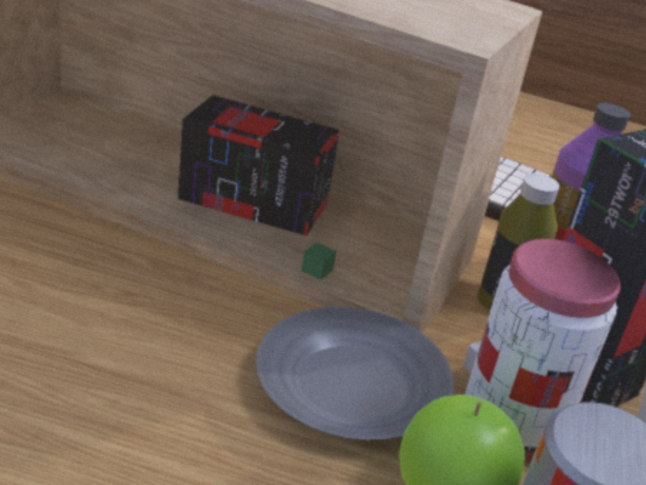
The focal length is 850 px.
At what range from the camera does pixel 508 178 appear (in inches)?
36.89

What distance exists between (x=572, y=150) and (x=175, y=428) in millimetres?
417

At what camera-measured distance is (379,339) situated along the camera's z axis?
2.185ft

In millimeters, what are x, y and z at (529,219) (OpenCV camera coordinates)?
(171, -19, 686)

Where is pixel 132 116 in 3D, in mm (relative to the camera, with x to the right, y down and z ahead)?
(-198, -132, 918)

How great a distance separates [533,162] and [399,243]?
31.7 cm

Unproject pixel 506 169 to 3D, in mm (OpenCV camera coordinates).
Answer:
(209, -83, 948)

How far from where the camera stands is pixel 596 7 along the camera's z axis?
1.131 m

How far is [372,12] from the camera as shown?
23.62 inches

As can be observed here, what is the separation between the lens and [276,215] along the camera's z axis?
0.768 metres

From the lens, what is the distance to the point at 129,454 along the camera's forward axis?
55.0 centimetres

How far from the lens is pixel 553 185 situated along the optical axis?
0.687m

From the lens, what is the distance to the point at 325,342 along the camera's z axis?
65.9 cm

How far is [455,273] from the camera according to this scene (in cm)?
74.5
